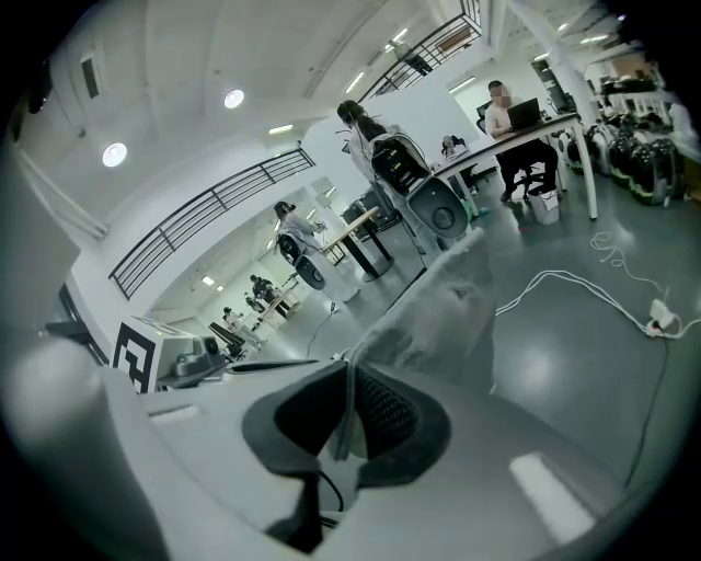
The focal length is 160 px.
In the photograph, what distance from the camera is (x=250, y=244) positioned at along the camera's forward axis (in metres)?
4.66

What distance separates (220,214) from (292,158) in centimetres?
261.8

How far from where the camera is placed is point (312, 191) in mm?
4259

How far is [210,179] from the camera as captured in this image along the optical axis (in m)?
2.84

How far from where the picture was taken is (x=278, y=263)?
527.5 centimetres

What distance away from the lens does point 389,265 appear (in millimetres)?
2227

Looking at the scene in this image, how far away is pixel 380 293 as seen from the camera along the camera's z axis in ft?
6.12

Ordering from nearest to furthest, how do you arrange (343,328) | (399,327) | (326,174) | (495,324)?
(399,327), (495,324), (343,328), (326,174)

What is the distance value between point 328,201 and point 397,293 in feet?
11.02

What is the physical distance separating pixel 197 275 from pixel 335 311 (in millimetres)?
4343

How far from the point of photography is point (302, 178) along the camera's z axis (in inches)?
166.26

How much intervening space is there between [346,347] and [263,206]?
3921 millimetres

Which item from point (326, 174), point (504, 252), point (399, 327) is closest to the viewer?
point (399, 327)

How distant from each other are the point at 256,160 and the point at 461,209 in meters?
5.01

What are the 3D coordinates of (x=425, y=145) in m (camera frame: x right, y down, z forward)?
(1.559, -2.840, 2.722)

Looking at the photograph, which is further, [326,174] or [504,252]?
[326,174]

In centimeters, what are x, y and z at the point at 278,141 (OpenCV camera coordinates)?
(-217.2, -416.5, 386.9)

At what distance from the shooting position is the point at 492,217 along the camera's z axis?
4.700ft

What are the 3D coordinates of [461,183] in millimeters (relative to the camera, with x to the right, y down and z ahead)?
(1270, -1116, 1533)

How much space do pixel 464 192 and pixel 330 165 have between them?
3.81 m

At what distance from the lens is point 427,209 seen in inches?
41.40

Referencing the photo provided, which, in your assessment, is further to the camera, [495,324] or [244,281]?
[244,281]

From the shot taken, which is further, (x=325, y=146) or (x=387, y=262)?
(x=325, y=146)
